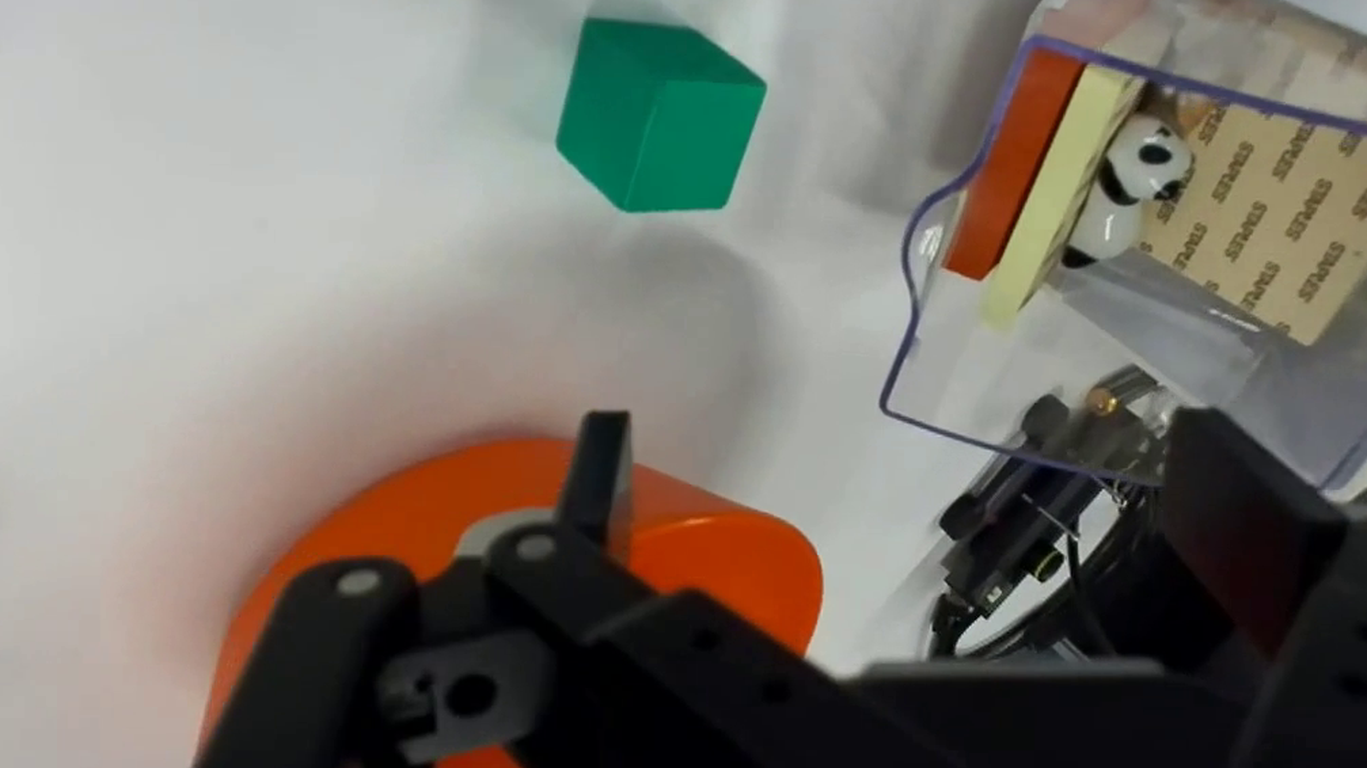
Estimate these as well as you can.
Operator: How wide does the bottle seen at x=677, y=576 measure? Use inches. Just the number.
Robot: bottle not found
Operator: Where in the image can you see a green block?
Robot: x=668, y=122
